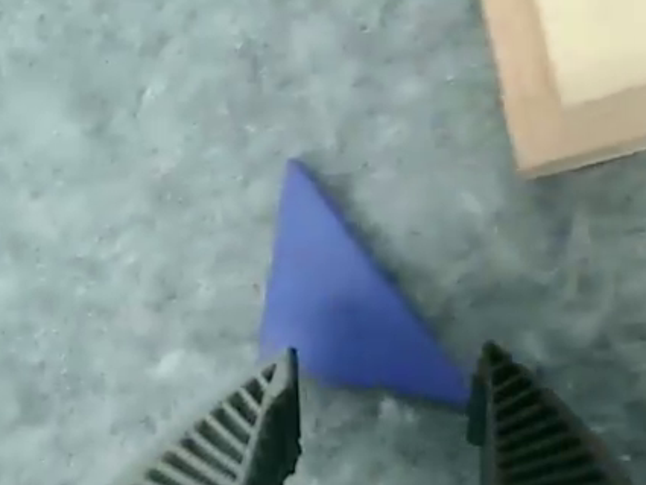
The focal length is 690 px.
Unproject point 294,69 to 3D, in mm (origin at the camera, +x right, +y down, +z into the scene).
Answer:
(-6, -39, 160)

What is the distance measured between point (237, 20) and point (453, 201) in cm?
6.8

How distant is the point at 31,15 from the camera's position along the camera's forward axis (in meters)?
0.185

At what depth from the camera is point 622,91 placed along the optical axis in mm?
128

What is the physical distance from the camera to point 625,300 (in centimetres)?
13.2

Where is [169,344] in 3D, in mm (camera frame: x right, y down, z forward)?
(-35, 23, 158)

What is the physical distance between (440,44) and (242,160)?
50mm

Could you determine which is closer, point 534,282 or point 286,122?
point 534,282

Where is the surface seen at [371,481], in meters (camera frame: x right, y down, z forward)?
(0.010, 0.048, 0.137)

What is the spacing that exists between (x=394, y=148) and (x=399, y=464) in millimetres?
66

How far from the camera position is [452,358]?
0.139m

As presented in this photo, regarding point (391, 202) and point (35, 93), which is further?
point (35, 93)

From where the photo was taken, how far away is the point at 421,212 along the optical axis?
146 millimetres

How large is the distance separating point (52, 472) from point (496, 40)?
0.451ft

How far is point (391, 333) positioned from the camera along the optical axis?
0.443ft

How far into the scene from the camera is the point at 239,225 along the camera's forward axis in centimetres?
15.7

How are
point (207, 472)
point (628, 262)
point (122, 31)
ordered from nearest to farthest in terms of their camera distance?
1. point (207, 472)
2. point (628, 262)
3. point (122, 31)

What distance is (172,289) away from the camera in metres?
0.160

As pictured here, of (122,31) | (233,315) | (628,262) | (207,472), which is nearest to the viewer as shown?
(207,472)

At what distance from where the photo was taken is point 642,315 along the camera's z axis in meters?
0.131

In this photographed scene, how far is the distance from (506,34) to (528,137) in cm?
2.2

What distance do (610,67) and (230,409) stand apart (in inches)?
3.72

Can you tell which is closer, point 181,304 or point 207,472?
point 207,472
